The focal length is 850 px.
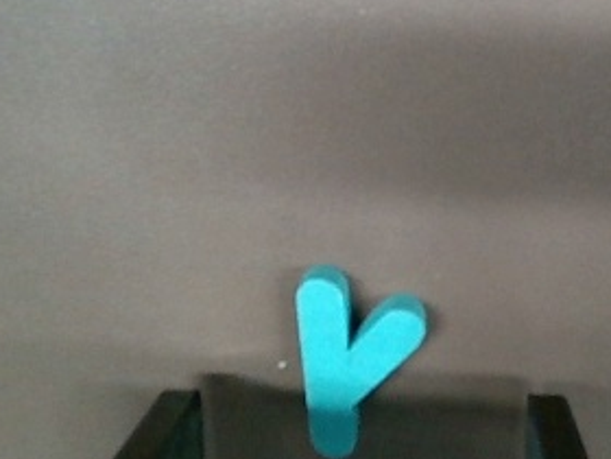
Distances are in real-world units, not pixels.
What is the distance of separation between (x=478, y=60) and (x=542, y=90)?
0.012m

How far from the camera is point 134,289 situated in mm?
166

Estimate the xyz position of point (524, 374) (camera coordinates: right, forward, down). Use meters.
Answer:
(0.041, 0.158, 0.027)

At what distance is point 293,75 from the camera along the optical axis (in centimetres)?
14.8

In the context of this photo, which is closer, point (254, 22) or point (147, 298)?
point (254, 22)

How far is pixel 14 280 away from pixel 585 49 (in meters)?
0.114

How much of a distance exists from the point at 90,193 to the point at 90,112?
0.015m

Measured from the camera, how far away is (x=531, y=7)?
5.39 inches

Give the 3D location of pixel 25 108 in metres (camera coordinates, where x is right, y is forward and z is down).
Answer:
(-0.050, 0.159, -0.022)

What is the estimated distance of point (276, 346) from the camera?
0.165 meters

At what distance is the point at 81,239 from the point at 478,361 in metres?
0.077

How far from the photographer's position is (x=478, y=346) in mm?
158

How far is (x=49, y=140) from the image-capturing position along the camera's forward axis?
160 millimetres

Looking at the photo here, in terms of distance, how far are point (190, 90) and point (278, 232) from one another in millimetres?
30

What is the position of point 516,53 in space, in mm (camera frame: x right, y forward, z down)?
(36, 140, -30)

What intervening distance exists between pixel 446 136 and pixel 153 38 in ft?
0.178

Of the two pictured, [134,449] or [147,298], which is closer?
[134,449]

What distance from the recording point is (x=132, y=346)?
0.170m

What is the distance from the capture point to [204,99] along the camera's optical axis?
152 mm

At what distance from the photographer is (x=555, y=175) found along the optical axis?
0.145m
